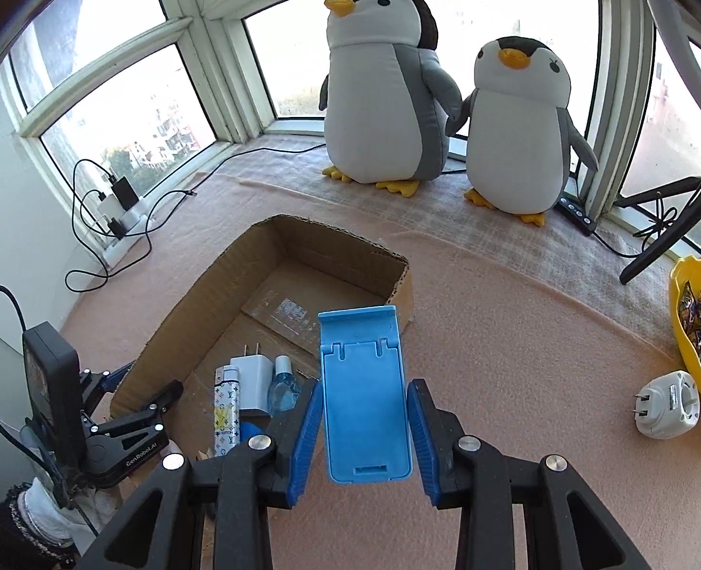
- which farther the spot at <601, 337> or the spot at <530, 154>: the spot at <530, 154>
- camera-to-spot at <448, 518> distance: 14.6 centimeters
- the spot at <213, 255> depth: 36.8 centimeters
- sensor-to-spot at <327, 377> distance: 12.1 centimeters
